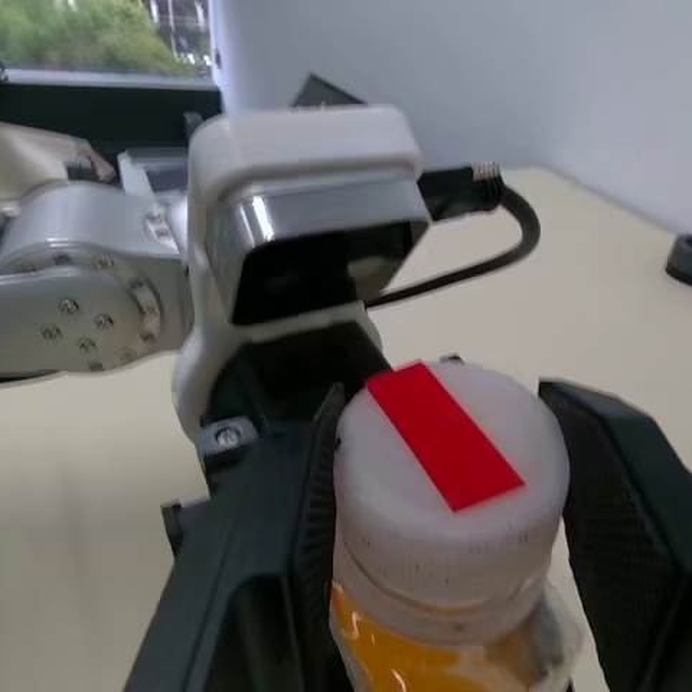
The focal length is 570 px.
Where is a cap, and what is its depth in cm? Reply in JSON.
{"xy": [447, 467], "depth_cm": 8.8}
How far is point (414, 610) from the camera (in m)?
0.088
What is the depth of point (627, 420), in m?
0.078
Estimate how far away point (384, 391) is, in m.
0.103
